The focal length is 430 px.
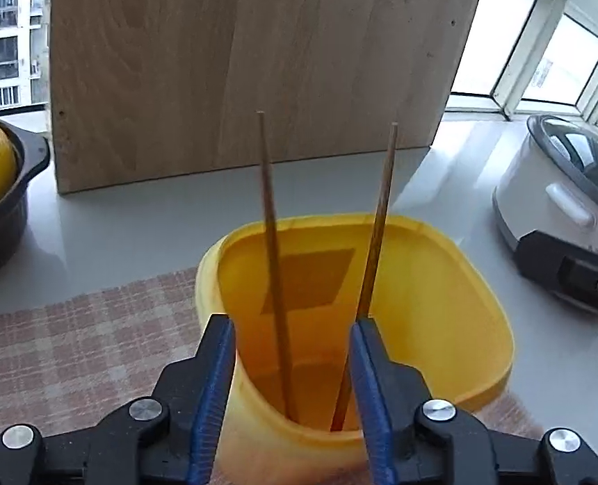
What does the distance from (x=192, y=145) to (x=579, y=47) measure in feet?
4.279

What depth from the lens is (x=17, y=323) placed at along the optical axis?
0.865 ft

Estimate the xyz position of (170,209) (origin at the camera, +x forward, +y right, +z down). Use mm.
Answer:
(401, -124, -31)

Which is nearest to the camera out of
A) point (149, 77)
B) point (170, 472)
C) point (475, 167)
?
point (170, 472)

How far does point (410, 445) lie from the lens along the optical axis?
0.075m

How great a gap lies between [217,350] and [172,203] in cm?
32.9

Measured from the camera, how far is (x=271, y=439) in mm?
136

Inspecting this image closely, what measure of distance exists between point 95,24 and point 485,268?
0.475 m

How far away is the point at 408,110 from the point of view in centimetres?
58.0

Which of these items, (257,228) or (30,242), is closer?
(257,228)

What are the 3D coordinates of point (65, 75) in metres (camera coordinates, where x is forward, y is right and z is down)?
(0.305, -0.199, -0.140)

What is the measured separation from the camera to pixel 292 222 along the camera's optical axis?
21.3 centimetres

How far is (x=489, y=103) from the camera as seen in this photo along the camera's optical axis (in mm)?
909

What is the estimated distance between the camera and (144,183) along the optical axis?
416mm

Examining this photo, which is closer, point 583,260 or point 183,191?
point 583,260

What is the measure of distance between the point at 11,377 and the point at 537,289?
0.541m

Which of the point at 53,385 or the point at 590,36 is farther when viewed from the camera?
the point at 590,36

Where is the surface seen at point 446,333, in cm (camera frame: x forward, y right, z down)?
(23.3, 8.5, 5.3)

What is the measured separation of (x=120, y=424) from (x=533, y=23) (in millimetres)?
1060

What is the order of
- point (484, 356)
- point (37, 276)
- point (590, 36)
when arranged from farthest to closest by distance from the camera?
1. point (590, 36)
2. point (37, 276)
3. point (484, 356)

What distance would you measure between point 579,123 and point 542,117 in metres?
1.042

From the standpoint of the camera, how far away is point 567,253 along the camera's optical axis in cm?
13.4

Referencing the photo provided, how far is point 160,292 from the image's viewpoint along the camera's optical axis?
325 millimetres
